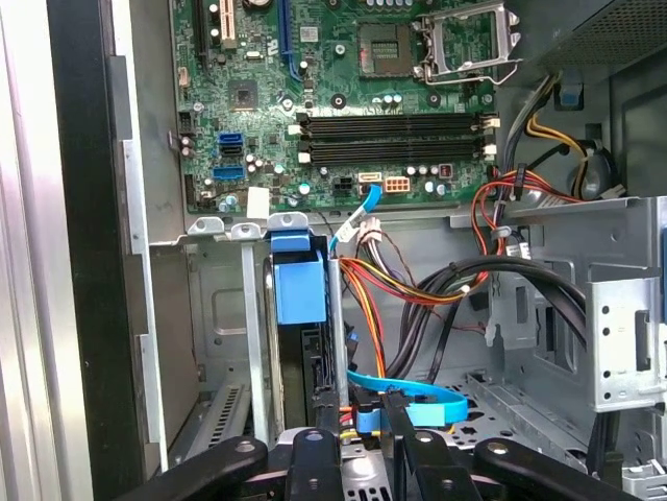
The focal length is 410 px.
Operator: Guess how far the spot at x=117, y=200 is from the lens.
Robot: 15.6 cm
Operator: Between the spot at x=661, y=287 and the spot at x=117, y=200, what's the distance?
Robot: 24.3 cm
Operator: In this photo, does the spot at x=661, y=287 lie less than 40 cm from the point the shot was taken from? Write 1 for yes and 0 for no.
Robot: 1
